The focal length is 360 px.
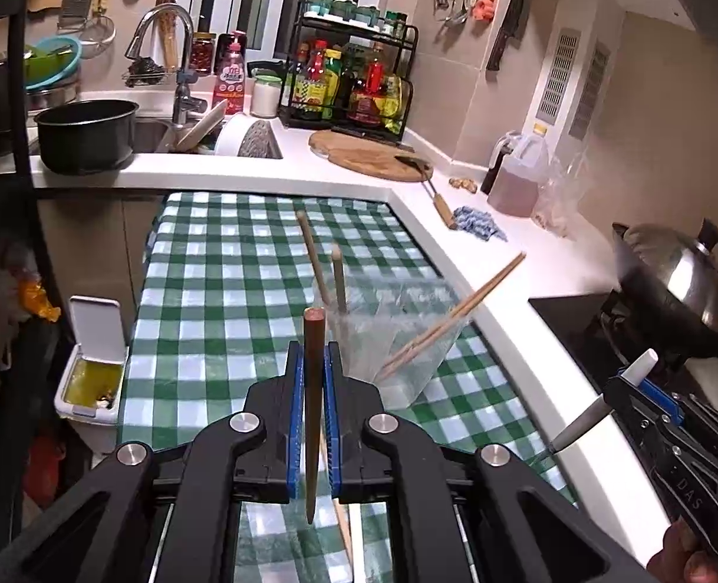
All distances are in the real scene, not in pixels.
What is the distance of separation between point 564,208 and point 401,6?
888 mm

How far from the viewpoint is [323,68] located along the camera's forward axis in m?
0.964

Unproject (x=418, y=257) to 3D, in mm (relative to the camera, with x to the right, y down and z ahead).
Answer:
(116, -65, 695)

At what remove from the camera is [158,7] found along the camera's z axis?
1.981 ft

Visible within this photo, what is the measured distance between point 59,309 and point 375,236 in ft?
2.590

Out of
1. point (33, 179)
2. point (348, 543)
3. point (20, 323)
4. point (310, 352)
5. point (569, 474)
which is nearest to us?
point (310, 352)

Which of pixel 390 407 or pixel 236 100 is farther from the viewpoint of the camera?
pixel 236 100

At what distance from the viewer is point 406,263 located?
665 mm

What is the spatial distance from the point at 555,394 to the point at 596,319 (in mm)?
267

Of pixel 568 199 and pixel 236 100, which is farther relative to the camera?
pixel 236 100

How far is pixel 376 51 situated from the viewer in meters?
1.018

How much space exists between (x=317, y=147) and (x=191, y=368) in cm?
69.7

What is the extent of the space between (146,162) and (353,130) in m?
0.659

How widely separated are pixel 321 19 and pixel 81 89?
84.3 centimetres

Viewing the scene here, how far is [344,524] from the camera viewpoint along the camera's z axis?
0.286 metres

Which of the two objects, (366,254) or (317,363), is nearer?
(317,363)

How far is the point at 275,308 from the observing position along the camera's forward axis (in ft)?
1.598

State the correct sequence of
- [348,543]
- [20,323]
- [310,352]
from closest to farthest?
[310,352], [348,543], [20,323]

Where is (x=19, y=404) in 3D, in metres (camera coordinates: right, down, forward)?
(-0.700, 0.266, 0.485)

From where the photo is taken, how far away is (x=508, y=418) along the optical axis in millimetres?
436

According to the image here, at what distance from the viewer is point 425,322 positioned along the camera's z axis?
313 mm

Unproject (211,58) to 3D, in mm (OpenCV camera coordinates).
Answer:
(-467, -764, 941)

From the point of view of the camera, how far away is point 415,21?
3.310 feet
